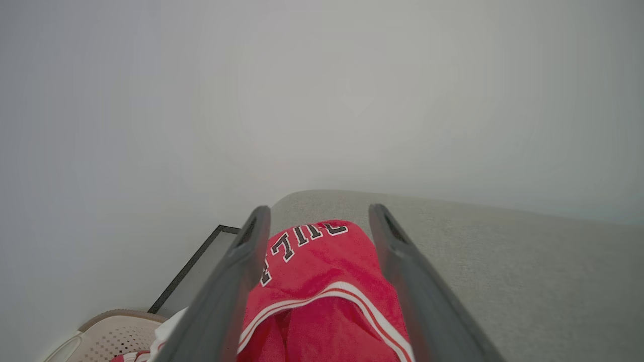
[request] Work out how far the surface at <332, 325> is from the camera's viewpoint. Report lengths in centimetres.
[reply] Around 22.1 centimetres.
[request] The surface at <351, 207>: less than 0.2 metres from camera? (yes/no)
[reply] No.
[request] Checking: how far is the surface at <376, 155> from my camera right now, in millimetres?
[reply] 523 millimetres.
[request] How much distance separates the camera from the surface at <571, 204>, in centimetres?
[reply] It's about 46.4 centimetres away.
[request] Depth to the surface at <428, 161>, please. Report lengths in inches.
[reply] The camera is 19.7 inches from the surface at <428, 161>.
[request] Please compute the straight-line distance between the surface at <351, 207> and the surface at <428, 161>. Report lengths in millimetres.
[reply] Around 189 millimetres.
